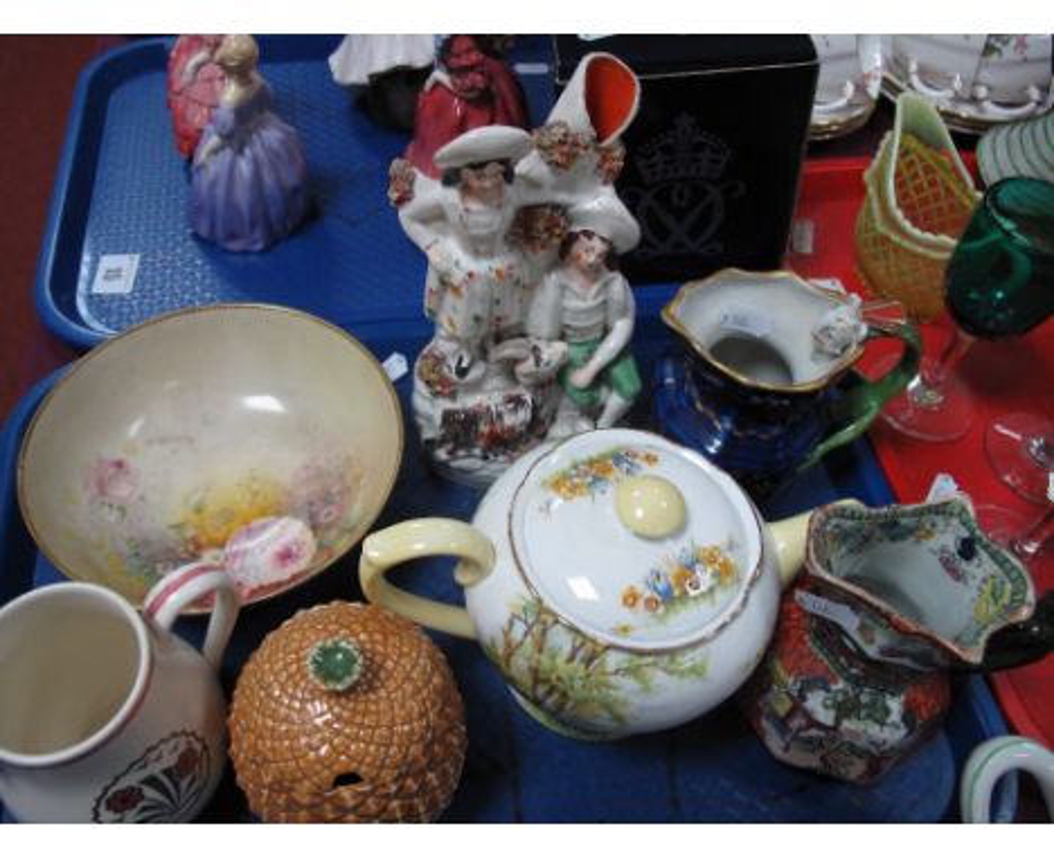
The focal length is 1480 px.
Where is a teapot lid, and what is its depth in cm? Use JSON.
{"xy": [636, 539], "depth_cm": 63.4}
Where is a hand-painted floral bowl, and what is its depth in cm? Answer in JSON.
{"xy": [212, 453], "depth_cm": 82.4}
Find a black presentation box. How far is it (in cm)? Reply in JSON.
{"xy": [710, 147], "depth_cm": 83.2}
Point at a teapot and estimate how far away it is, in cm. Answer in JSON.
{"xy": [613, 586], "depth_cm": 63.0}
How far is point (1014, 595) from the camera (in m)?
0.640
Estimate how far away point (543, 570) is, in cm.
63.7
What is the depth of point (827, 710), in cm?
68.1
